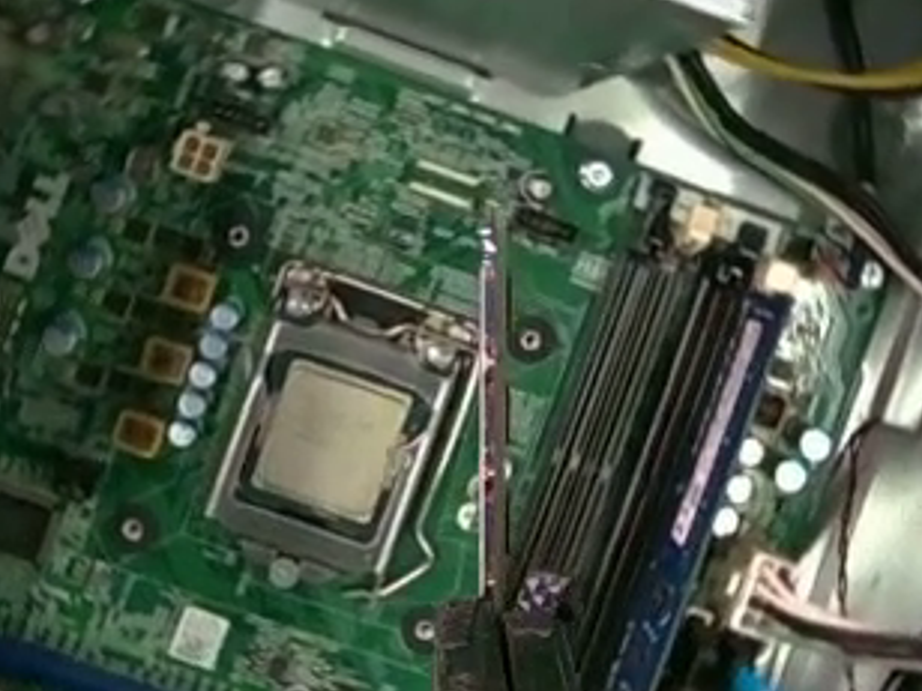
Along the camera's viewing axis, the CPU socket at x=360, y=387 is 28 cm out.
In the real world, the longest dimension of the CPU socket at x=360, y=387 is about 7 cm.
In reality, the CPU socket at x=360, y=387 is 5 cm wide.
